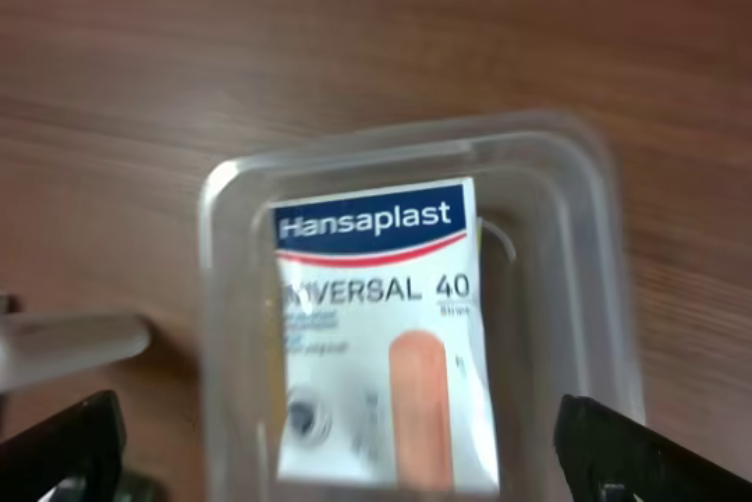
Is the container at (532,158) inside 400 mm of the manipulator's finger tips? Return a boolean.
true
